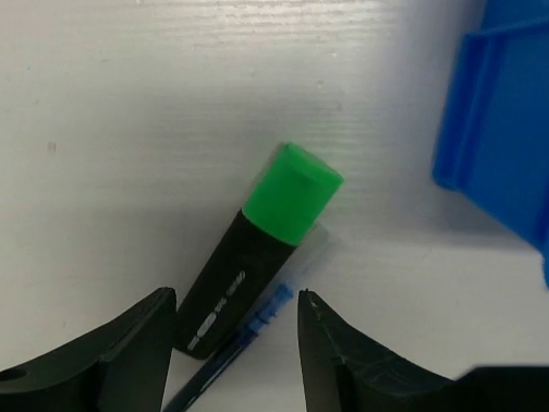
Operator: Compared with the jaws, is the blue tray @ x=531, y=148 on the left or the right?
Robot: right
Operator: Along the line the hand is pointing, how far ahead of the fingertips does the blue tray @ x=531, y=148 lie in inches?
Robot: 0.3
Operator: Is the green-capped black marker @ x=260, y=233 left or right of the gripper, and by how much in inches?
Robot: 0.4 to the right
Operator: What's the fingertip-to-target distance if the target is the dark blue pen @ x=227, y=361 in inches?
Robot: 2.6
